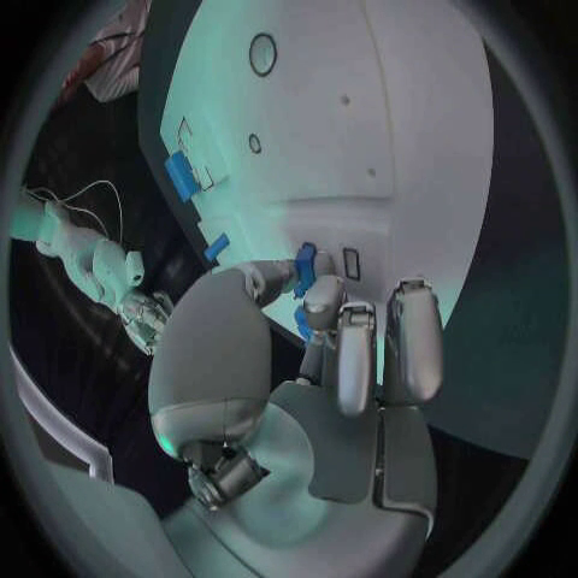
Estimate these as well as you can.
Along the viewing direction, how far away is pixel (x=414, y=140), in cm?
Approx. 5 cm

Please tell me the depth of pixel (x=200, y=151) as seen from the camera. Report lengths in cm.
Approx. 12 cm

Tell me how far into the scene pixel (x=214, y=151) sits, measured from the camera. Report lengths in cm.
Approx. 12 cm

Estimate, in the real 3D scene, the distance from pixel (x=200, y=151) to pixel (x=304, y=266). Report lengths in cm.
Approx. 14 cm

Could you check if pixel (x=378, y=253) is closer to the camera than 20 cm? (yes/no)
Yes

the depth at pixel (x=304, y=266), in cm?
Approx. 12 cm

